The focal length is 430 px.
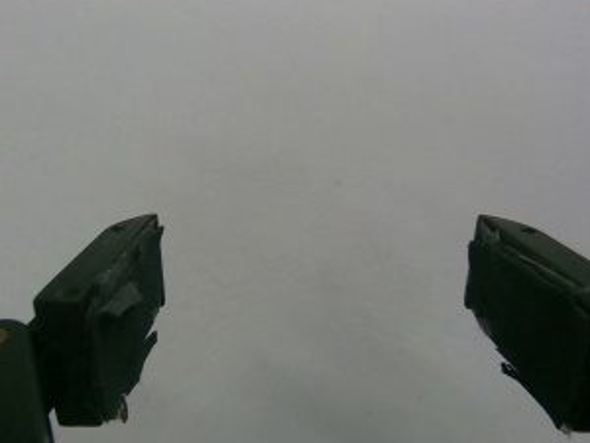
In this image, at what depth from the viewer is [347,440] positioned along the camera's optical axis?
0.480 ft

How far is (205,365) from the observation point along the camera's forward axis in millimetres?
153

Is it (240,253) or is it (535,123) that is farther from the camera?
(535,123)

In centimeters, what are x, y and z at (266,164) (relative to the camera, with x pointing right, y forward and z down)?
(-1.4, 20.5, -2.7)

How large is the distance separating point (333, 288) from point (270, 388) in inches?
1.84

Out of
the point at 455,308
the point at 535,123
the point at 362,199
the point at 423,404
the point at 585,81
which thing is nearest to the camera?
the point at 423,404

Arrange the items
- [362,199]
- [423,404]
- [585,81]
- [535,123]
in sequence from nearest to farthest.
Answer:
[423,404]
[362,199]
[535,123]
[585,81]

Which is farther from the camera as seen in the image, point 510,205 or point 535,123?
point 535,123

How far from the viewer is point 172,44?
0.24 m

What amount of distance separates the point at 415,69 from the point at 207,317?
18.9 centimetres

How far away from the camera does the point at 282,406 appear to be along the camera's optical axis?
0.15 metres

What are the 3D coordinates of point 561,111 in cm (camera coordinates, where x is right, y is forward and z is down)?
(15.3, 25.2, -6.3)

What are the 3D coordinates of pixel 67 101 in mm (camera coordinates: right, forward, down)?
(-116, 211, -61)

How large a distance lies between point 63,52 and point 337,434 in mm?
236

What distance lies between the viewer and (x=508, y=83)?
25.9 centimetres

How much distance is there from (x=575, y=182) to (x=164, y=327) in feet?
0.69

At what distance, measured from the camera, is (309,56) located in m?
0.25

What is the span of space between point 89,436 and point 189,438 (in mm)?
32

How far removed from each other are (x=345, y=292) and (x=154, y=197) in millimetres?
92

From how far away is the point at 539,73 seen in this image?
268mm

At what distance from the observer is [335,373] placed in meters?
0.16

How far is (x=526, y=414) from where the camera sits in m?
0.16
